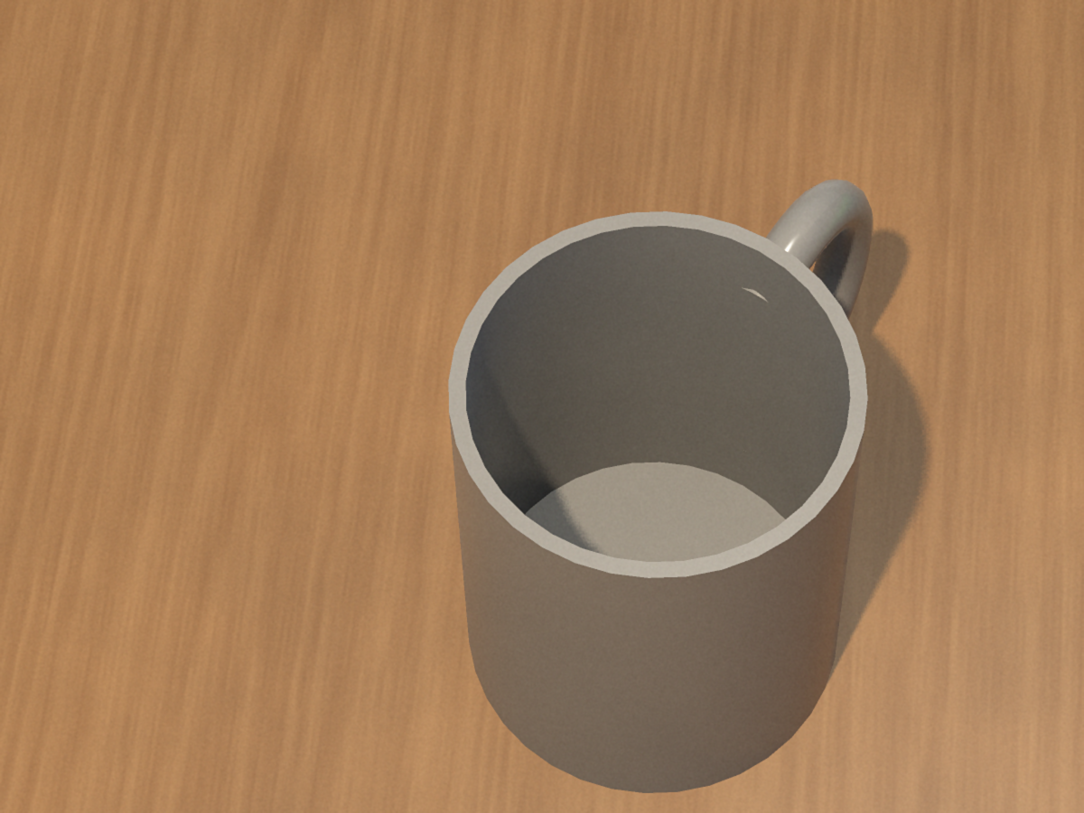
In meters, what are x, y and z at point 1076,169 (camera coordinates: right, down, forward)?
(0.113, -0.050, 0.749)

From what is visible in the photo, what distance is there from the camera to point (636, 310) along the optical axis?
2.163 ft

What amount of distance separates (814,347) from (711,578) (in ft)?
0.189

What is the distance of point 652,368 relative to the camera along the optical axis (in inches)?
26.72

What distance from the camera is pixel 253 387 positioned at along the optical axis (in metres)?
0.727

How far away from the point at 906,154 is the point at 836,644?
0.120m

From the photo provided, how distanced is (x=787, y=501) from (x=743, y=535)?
0.012 meters

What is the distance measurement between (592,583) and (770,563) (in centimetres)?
3.1

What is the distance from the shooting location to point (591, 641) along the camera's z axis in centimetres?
62.7

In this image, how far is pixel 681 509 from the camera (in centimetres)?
70.7

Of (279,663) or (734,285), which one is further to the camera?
(279,663)

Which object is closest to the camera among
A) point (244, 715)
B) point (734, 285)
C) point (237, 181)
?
point (734, 285)

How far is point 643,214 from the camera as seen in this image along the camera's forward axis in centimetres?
63.5

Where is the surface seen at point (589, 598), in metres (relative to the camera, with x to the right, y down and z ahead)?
(0.008, 0.033, 0.612)

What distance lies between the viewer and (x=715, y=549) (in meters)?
0.703

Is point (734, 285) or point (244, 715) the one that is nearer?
point (734, 285)

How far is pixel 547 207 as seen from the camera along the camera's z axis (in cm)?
74.7

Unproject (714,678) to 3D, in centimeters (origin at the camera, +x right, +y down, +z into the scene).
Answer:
(3.1, 4.9, 63.9)

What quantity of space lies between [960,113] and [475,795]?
0.609 feet

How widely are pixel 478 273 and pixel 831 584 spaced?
0.130 metres

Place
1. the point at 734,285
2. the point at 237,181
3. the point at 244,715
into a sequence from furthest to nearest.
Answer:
the point at 237,181 → the point at 244,715 → the point at 734,285

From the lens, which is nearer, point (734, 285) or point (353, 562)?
point (734, 285)

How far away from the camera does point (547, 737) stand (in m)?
0.675
